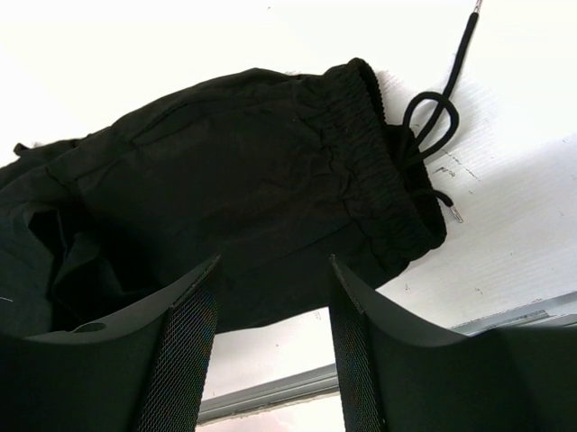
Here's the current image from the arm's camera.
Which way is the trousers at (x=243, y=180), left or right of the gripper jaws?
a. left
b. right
a
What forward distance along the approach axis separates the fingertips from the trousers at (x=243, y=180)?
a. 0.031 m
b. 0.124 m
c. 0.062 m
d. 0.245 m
b
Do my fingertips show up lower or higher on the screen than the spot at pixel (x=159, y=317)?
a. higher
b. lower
a
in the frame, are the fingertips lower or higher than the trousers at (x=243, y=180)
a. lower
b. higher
a
